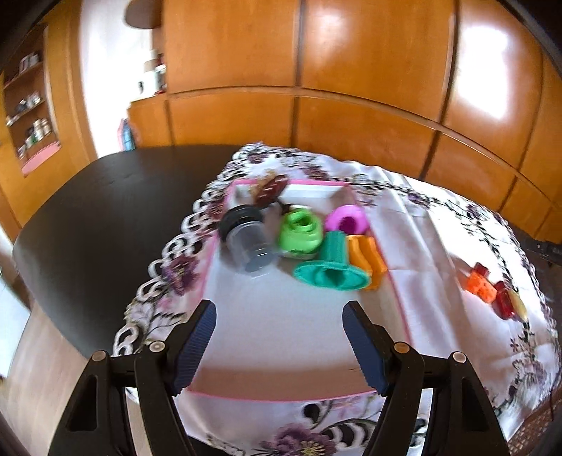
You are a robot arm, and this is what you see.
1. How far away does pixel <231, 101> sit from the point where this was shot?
504 millimetres, roughly.
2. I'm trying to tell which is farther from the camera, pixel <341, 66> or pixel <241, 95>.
Pixel <241, 95> is deeper.
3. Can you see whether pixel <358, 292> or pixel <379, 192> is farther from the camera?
Pixel <379, 192> is further away.
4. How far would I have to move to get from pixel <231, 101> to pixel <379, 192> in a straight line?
It comes to 438 millimetres.
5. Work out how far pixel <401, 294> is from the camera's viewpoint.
It's 222 millimetres away.
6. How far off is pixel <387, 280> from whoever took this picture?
That's 206 millimetres.
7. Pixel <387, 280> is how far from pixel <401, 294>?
The distance is about 43 millimetres.
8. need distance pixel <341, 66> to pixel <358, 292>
About 494 millimetres.
